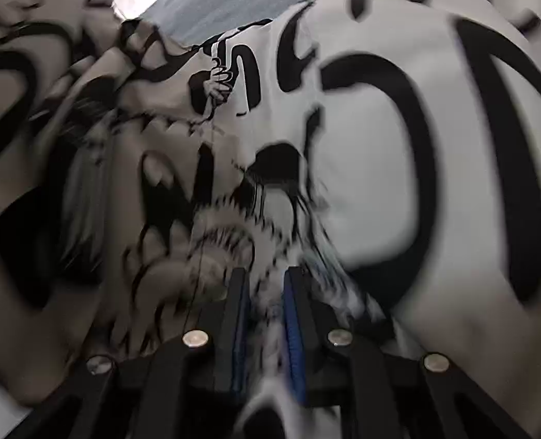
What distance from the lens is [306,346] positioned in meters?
0.074

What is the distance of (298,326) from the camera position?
0.083 m

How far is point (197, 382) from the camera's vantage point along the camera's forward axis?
0.064m

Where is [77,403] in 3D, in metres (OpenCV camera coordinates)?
(-0.041, 0.041, 0.050)

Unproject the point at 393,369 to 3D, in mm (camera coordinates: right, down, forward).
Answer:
(30, 36, 66)

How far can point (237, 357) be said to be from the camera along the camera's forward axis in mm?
72

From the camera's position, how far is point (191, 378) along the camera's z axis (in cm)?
6.5

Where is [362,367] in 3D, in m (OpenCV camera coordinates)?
(0.021, 0.034, 0.064)

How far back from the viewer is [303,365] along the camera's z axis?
0.228 feet

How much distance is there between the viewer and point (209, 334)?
0.078m

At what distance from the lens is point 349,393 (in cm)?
5.9

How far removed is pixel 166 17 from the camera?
0.652 meters
